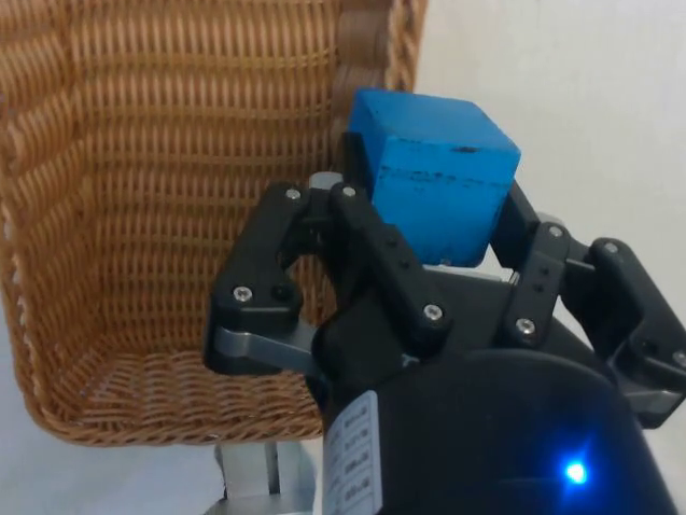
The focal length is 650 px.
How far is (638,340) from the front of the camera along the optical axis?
6.26 inches

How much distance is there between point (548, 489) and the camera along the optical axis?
100 millimetres

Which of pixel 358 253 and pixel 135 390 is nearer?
pixel 358 253

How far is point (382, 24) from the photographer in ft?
0.923

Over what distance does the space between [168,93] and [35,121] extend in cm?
6.1

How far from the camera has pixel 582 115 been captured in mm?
376

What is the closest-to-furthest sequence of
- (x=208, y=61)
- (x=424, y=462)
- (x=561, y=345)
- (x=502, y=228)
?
(x=424, y=462) < (x=561, y=345) < (x=502, y=228) < (x=208, y=61)

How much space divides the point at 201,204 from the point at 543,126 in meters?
0.197

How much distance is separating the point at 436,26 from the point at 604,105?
11.0 cm

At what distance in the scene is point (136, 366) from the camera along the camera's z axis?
39.9 cm

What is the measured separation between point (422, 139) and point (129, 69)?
180 millimetres

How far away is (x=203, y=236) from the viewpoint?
365 mm

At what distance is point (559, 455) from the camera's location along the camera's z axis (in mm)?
105

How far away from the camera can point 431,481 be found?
0.101 meters

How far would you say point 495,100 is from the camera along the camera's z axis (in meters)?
0.365

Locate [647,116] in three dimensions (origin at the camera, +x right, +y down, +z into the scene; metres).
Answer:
(0.176, -0.081, 0.382)

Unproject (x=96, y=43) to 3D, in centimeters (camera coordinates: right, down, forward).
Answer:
(-11.4, -9.9, 30.9)

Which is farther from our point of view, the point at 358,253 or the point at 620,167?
the point at 620,167

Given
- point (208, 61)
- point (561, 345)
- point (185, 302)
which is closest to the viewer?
point (561, 345)

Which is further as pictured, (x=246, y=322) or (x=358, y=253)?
(x=358, y=253)

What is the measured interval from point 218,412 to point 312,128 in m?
0.173

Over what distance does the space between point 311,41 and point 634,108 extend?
0.191m

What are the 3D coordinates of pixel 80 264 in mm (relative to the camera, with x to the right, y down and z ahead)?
(-142, 4, 356)
